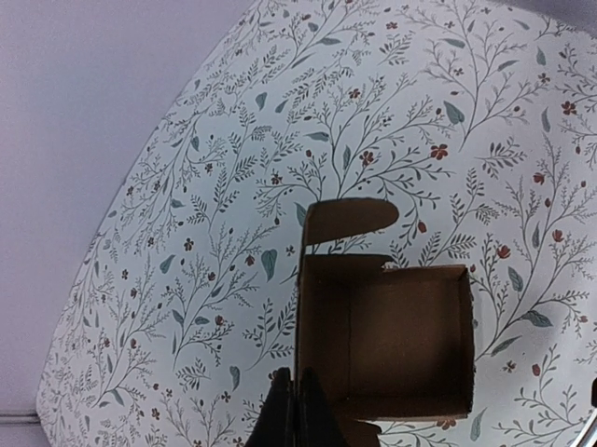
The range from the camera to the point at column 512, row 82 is 27.1 cm.
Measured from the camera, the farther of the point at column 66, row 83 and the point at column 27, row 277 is the point at column 27, row 277.
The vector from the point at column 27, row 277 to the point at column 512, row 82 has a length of 77.8 cm.
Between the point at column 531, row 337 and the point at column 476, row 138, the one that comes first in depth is the point at column 531, row 337.
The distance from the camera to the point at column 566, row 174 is 22.4 cm.
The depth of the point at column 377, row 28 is 37.3 cm.
